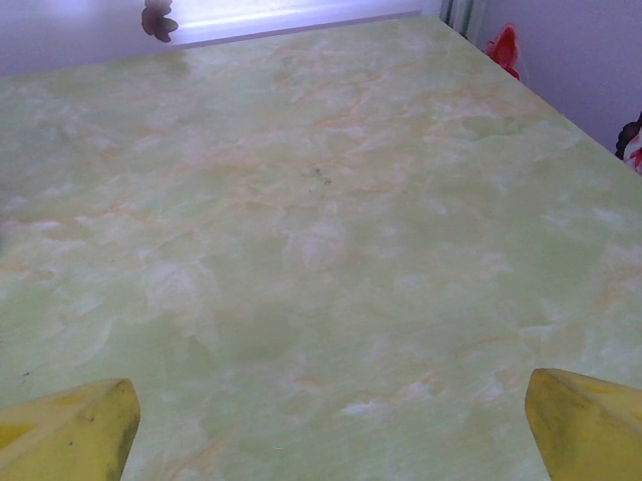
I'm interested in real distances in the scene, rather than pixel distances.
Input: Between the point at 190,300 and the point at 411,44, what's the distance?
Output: Approximately 319 millimeters.
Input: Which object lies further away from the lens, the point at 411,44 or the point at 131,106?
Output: The point at 411,44.
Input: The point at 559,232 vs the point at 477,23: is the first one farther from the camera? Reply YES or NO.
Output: NO.
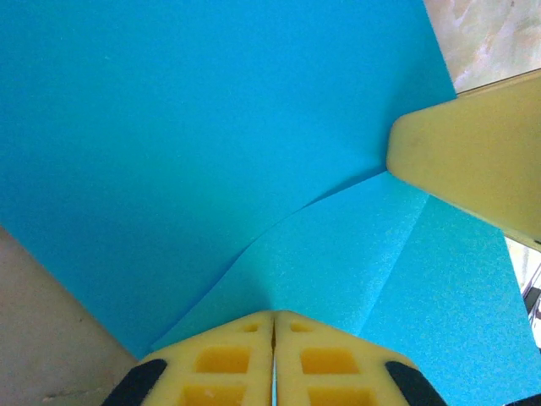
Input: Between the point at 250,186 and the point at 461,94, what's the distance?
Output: Approximately 94 millimeters.
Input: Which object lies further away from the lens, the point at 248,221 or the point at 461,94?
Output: The point at 461,94.
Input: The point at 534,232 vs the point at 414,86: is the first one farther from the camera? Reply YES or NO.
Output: NO.
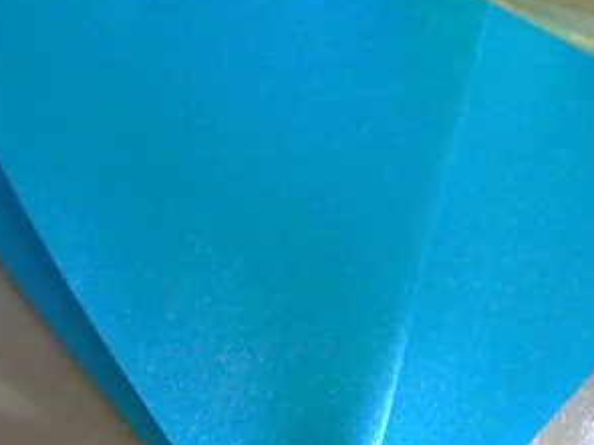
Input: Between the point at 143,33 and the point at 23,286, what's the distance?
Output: Approximately 23 millimeters.
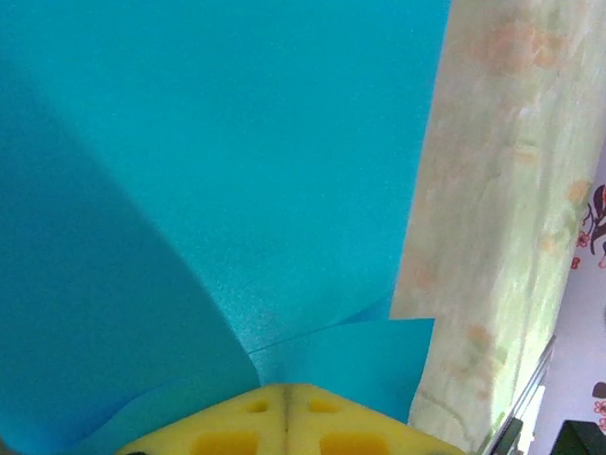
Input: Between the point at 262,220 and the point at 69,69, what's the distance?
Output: Approximately 40 millimeters.
